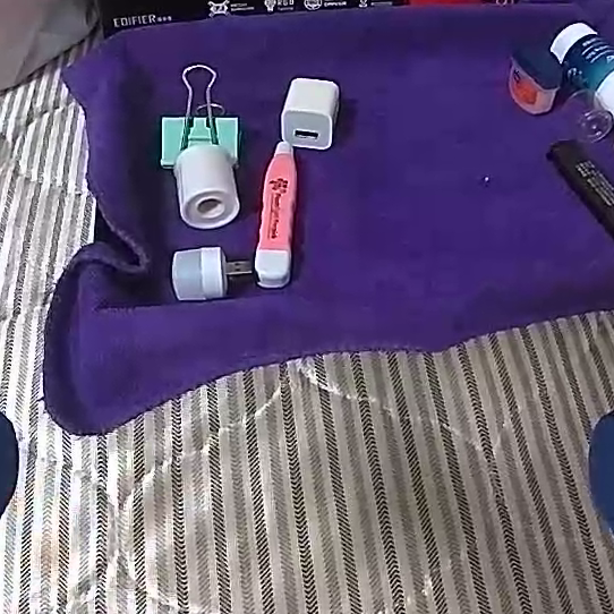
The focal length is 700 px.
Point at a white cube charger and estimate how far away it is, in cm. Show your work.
Location: (312, 104)
Edges: (303, 148), (315, 78)
Span in the image = sqrt((315 - 303)**2 + (148 - 78)**2) = 71 px
True span ~ 3.9 cm
Distance = focal length * true span / span in the image = 700 * 3.9 / 71 = 38.5 cm
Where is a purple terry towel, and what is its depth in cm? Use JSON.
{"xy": [437, 221], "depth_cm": 34.4}
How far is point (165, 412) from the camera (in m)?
0.280
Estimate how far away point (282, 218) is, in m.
0.330
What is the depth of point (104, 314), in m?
0.269
